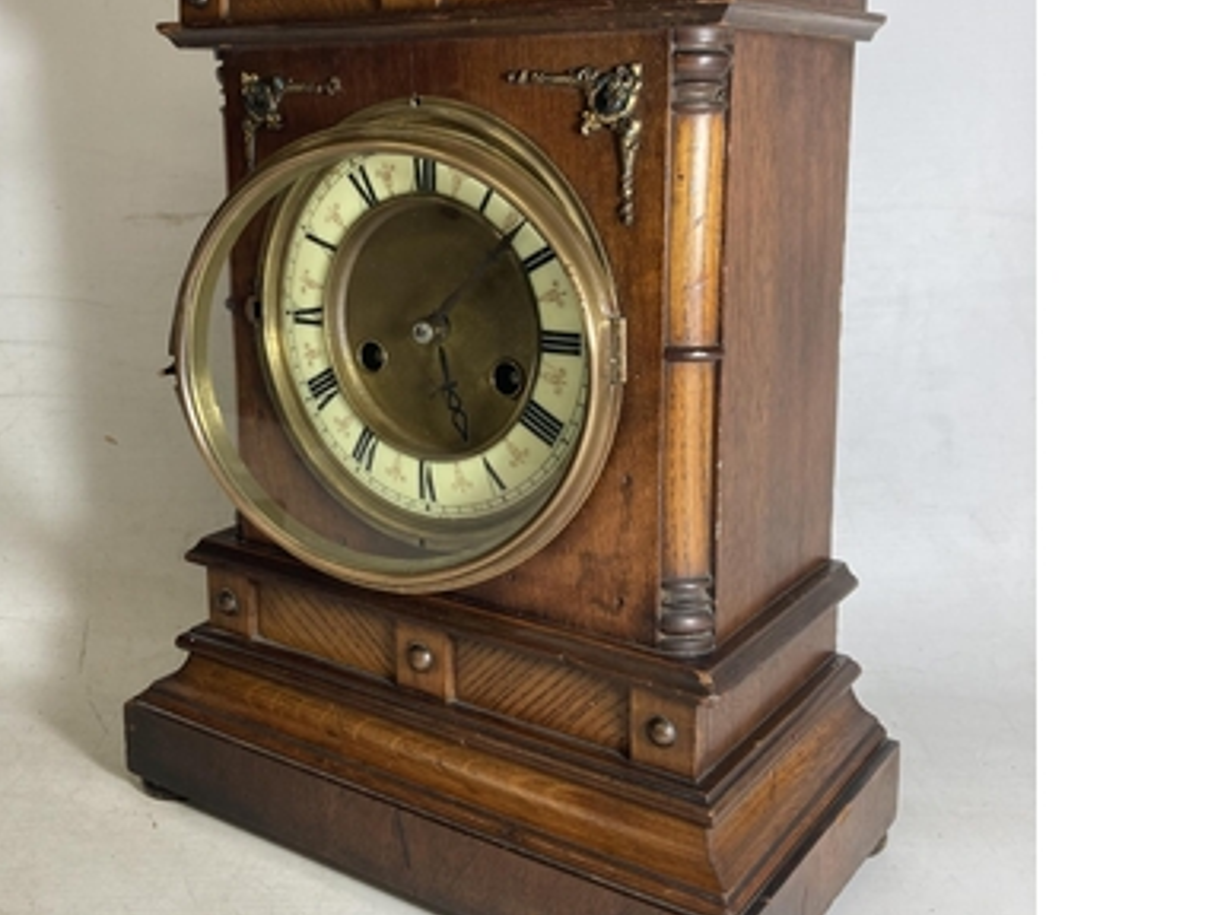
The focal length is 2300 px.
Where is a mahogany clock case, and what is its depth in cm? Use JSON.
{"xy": [723, 243], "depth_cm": 67.4}
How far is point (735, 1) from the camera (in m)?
0.644
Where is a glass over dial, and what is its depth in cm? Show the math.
Position in the image: (405, 347)
Edge pixels: (386, 106), (418, 589)
Span in pixels = sqrt((418 - 386)^2 + (589 - 106)^2) = 484 px
True span ≈ 15.5 cm
Distance from the camera = focal length * true span / span in pixels = 2300 * 15.5 / 484 = 73.7 cm
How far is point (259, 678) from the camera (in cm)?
78.9
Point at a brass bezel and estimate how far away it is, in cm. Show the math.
Position in the image: (281, 195)
Edge pixels: (395, 589), (402, 100)
Span in pixels = sqrt((402 - 395)^2 + (589 - 100)^2) = 489 px
True span ≈ 15.0 cm
Distance from the camera = focal length * true span / span in pixels = 2300 * 15.0 / 489 = 70.6 cm
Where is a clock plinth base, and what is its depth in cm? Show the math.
Position in the image: (503, 859)
Edge pixels: (128, 732), (834, 897)
Span in pixels = sqrt((834 - 128)^2 + (897 - 732)^2) = 725 px
True span ≈ 23.0 cm
Distance from the camera = focal length * true span / span in pixels = 2300 * 23.0 / 725 = 73.0 cm
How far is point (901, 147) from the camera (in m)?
0.906
